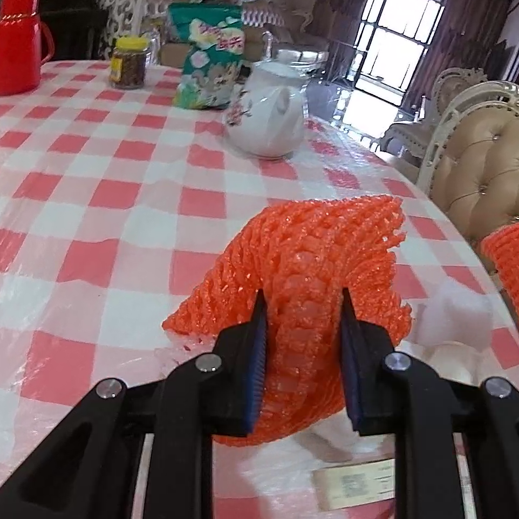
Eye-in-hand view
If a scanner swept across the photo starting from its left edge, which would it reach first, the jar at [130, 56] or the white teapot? the jar
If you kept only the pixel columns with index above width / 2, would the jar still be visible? no
